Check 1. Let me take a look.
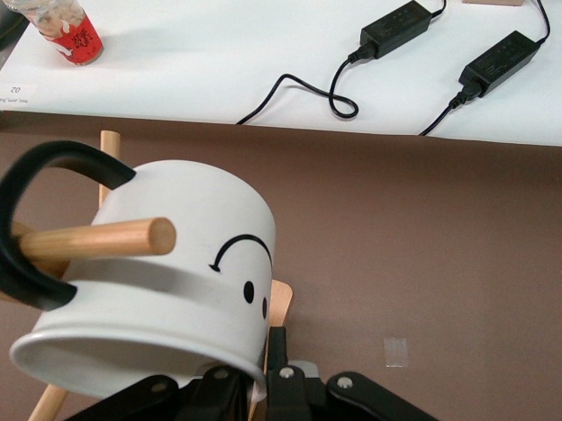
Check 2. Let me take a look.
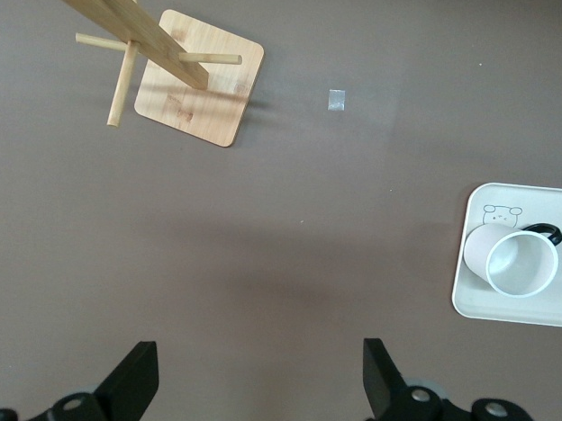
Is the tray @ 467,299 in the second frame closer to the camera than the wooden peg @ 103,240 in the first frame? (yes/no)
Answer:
No.
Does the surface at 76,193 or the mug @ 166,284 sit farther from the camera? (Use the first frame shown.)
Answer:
The surface at 76,193.
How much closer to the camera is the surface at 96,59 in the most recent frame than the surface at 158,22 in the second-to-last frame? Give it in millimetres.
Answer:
89 millimetres.
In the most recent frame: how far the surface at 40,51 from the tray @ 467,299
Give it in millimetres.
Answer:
Approximately 777 millimetres.
